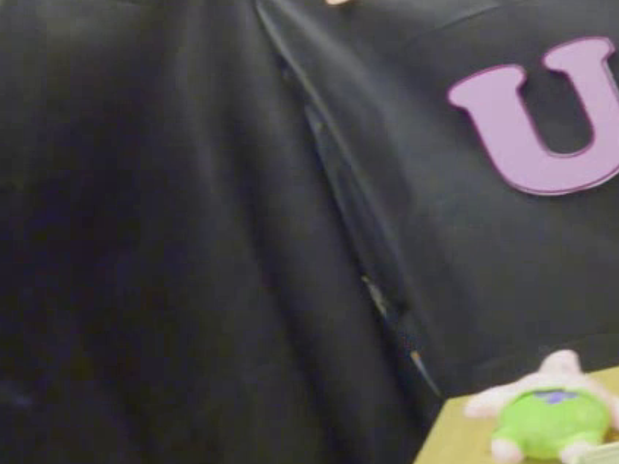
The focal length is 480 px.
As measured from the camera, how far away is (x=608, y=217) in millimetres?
754

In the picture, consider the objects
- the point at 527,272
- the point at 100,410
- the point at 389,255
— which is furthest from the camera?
the point at 389,255

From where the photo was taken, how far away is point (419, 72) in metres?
0.93

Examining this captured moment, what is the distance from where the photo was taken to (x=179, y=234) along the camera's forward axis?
794mm

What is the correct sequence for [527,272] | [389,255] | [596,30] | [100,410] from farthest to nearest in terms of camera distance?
1. [389,255]
2. [527,272]
3. [596,30]
4. [100,410]

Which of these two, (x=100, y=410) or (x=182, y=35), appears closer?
(x=100, y=410)

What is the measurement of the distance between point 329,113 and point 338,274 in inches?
15.69

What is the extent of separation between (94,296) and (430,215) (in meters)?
0.66

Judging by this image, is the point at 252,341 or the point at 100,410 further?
the point at 252,341

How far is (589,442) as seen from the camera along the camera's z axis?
0.39m

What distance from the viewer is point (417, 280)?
0.99 m

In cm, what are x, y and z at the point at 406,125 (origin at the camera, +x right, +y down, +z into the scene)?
(18.4, -25.8, 96.7)

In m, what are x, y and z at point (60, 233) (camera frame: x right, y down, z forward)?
(-0.374, -0.022, 0.649)

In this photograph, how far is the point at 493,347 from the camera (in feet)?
3.07

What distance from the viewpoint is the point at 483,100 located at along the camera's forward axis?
0.86 m

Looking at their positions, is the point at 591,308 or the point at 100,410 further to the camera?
the point at 591,308

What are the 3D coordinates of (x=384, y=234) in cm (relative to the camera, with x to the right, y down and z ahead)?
(15.6, 0.7, 100.7)

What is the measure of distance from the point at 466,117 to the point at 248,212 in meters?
0.46

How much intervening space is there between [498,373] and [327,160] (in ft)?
2.15

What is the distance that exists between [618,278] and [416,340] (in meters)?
0.47

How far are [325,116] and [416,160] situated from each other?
227mm

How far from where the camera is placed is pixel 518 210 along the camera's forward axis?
2.811ft

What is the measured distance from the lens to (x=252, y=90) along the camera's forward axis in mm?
1003
